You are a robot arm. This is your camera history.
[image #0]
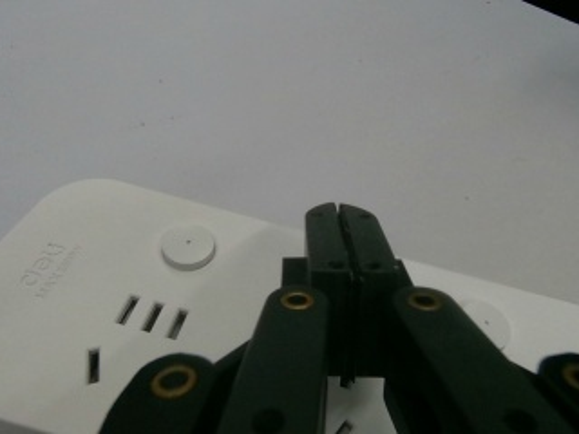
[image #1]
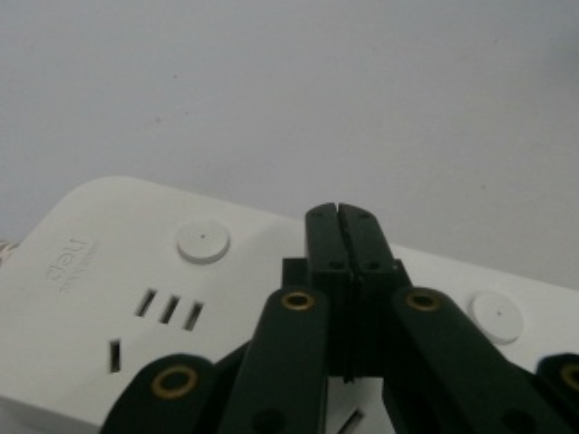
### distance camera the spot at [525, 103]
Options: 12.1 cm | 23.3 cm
23.3 cm

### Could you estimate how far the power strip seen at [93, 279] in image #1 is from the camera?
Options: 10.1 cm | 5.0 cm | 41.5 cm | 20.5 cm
10.1 cm

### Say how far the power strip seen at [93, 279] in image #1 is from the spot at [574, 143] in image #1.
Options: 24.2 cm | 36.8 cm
24.2 cm

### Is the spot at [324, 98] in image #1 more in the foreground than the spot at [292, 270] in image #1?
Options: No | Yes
No

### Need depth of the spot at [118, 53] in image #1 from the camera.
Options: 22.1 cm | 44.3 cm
22.1 cm

